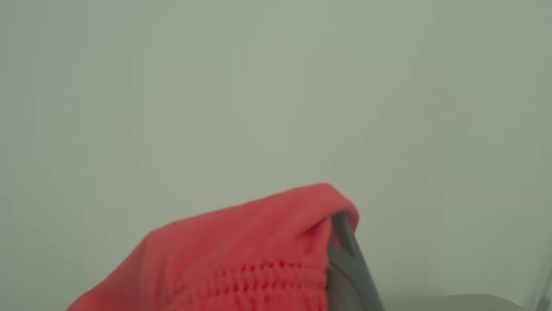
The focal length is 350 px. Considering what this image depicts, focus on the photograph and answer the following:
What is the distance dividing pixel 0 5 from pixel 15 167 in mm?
234

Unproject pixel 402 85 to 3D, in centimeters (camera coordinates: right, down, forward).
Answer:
(23.1, -12.9, 62.9)

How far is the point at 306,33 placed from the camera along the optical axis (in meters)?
0.65

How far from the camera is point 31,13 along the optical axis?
1.730 ft

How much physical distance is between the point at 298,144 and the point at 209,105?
17.7cm

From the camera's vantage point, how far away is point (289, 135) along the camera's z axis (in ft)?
2.23

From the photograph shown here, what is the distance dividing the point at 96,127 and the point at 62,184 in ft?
0.36

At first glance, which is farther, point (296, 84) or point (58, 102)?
point (296, 84)

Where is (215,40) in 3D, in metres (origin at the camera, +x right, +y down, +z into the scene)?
(-0.105, -0.198, 0.623)

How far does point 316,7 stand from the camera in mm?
642

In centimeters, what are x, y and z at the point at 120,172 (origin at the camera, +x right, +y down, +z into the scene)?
(-26.8, 3.0, 62.3)

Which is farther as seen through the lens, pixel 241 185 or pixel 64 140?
pixel 241 185

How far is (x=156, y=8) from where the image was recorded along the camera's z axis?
0.58 m

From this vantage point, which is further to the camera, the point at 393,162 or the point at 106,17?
the point at 393,162

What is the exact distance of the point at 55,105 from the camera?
565 millimetres

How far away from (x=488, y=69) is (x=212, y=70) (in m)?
0.53

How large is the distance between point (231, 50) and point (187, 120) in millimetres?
147

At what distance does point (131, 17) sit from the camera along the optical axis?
572mm

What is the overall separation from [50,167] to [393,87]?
1.943ft

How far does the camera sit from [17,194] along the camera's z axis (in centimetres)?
57.4

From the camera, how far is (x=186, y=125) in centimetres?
64.2
